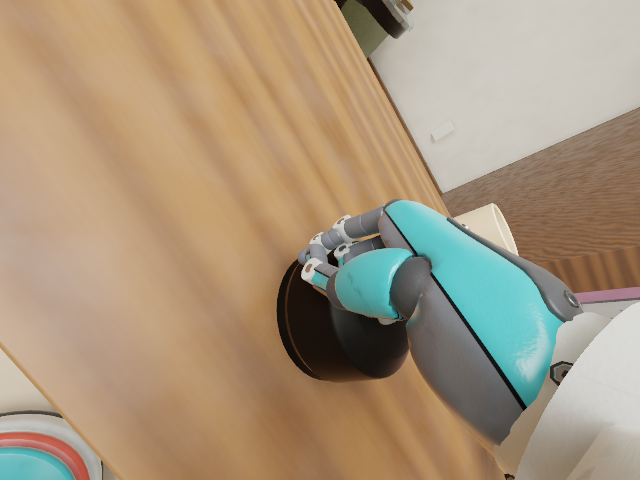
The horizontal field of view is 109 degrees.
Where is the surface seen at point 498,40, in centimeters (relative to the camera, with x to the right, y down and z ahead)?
(175.1, -195.7, 224.5)

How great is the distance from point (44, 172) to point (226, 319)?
9.7cm

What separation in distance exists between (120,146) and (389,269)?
5.46 inches

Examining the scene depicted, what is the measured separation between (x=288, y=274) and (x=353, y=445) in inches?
4.60

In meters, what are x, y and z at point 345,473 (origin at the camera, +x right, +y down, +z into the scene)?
(0.015, 0.140, 0.137)

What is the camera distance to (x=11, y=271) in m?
0.079

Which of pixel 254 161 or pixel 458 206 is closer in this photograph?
pixel 254 161

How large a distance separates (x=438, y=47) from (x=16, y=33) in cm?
344.1

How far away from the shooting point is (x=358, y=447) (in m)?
0.148

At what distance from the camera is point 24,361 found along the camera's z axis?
0.075 m

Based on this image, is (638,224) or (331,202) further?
(638,224)

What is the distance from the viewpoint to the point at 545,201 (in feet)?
4.850

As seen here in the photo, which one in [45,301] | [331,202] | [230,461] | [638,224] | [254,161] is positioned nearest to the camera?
[45,301]

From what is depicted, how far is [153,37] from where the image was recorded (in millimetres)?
143

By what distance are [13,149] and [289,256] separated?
0.424 ft

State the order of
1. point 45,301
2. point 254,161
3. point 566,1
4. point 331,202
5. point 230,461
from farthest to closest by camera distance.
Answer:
point 566,1
point 331,202
point 254,161
point 230,461
point 45,301

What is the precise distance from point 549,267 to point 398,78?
2771 millimetres

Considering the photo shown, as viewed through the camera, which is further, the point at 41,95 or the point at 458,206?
the point at 458,206

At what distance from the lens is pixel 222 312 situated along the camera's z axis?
12.0 centimetres

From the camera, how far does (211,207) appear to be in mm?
134

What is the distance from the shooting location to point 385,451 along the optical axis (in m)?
0.162

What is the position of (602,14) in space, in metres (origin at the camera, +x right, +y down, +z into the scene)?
(2.320, -1.852, 1.879)

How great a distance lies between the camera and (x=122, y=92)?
121 millimetres
